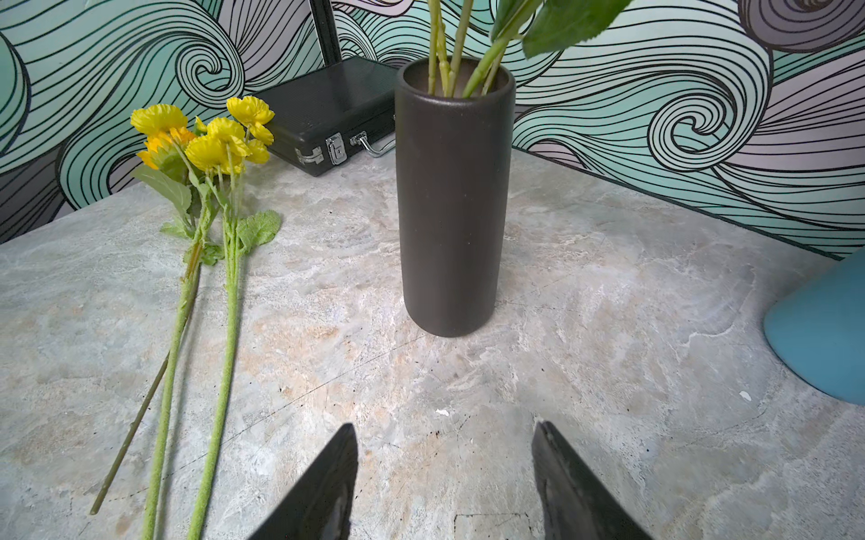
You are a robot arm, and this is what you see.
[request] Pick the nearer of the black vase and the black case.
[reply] the black vase
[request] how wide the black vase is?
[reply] roughly 8.1 centimeters
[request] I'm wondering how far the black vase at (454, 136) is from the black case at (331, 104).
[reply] roughly 44.1 centimeters
